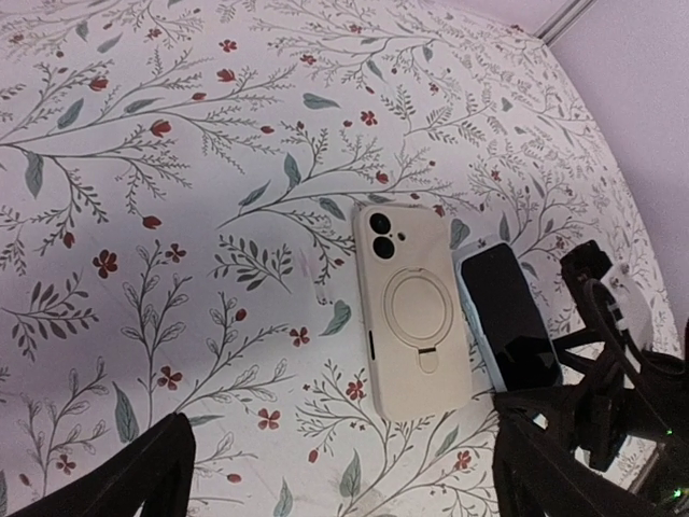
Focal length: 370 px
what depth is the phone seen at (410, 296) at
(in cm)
24.6 cm.
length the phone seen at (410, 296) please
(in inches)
5.8 in.
